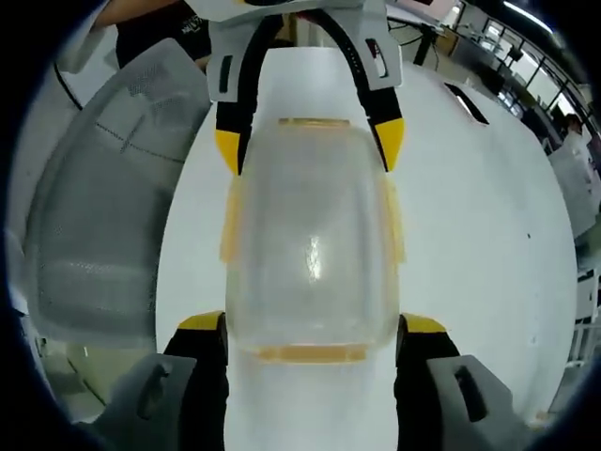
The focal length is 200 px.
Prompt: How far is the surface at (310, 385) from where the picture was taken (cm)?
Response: 14.6cm

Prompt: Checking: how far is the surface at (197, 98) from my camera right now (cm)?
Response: 25.0cm

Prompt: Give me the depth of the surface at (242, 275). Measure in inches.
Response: 5.9in

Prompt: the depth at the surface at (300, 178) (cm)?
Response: 17.8cm

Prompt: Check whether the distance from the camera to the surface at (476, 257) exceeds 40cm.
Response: No

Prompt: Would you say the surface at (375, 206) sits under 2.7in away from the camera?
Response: No

